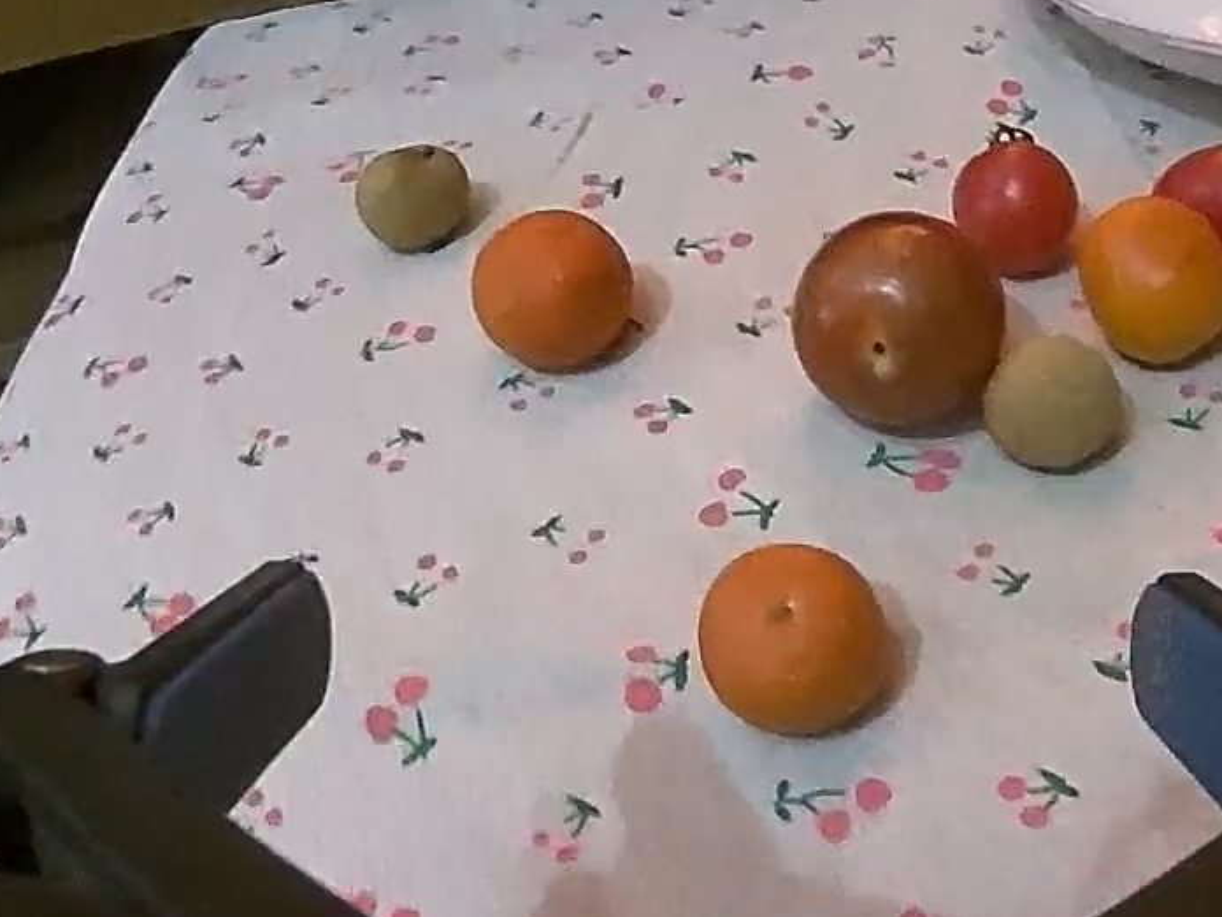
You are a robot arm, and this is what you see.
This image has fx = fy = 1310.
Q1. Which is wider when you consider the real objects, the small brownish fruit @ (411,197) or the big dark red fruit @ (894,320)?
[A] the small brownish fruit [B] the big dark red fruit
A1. B

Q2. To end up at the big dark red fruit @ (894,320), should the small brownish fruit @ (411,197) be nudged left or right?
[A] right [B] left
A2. A

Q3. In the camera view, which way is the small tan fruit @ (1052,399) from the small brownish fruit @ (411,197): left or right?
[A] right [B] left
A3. A

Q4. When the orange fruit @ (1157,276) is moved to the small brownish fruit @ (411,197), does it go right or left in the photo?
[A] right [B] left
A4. B

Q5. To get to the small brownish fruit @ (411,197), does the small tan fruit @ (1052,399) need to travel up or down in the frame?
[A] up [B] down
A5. A

